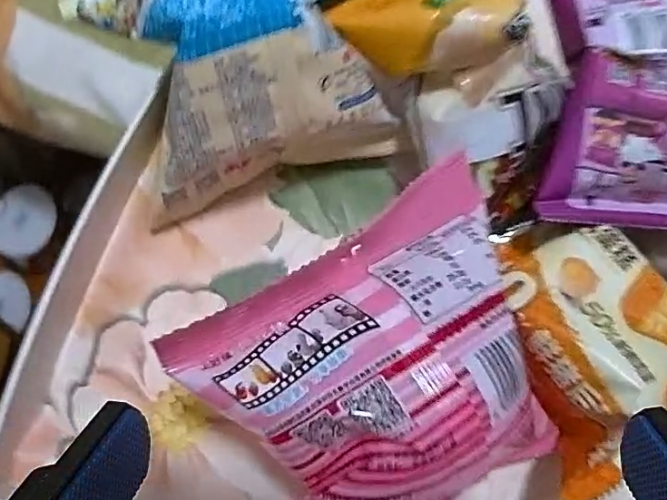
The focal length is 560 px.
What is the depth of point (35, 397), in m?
0.176
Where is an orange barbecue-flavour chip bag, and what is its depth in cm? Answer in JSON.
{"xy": [613, 344], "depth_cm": 19.4}
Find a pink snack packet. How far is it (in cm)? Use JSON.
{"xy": [376, 368], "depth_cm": 16.2}
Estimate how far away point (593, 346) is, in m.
0.192
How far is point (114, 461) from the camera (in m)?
0.090
